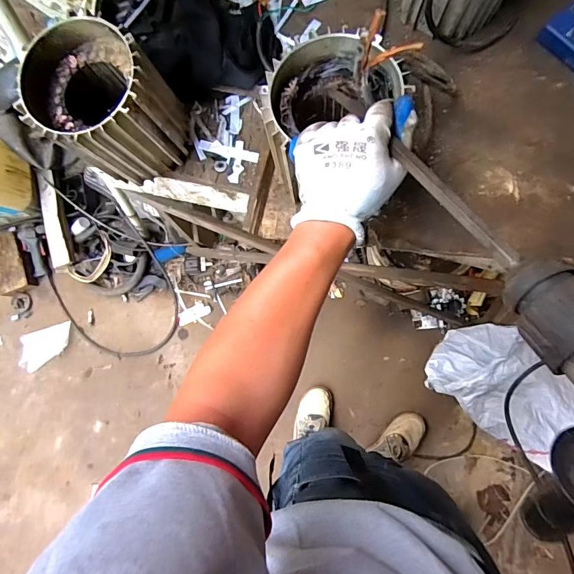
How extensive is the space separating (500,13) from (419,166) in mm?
361

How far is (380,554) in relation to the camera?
1.150 feet

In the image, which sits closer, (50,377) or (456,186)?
(456,186)

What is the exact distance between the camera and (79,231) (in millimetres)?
1222

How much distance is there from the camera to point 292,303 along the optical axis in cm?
33.4

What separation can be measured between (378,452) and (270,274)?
0.961 meters

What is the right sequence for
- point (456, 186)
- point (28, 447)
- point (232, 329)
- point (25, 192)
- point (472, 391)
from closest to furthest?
point (232, 329), point (456, 186), point (472, 391), point (25, 192), point (28, 447)

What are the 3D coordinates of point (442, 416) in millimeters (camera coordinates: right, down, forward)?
(471, 394, 1212)

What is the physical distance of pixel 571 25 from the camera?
484mm

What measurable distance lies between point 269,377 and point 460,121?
1.412ft

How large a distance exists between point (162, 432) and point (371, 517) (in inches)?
9.19

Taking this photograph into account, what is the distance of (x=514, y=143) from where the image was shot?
512 millimetres

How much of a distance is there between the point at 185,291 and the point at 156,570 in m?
1.166

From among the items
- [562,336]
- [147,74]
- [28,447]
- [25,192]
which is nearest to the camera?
[562,336]

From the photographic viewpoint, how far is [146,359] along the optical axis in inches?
52.23

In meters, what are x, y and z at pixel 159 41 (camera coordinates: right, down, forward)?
(-0.165, -0.319, 0.512)

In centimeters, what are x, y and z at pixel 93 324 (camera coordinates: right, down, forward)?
(-64.5, 12.5, 132.5)

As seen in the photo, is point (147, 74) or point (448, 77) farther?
point (448, 77)

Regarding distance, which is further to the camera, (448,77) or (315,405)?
(315,405)

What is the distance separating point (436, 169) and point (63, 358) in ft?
4.214

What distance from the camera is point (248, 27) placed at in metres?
0.502

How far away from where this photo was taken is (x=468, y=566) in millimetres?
327

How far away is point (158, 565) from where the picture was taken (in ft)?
0.538
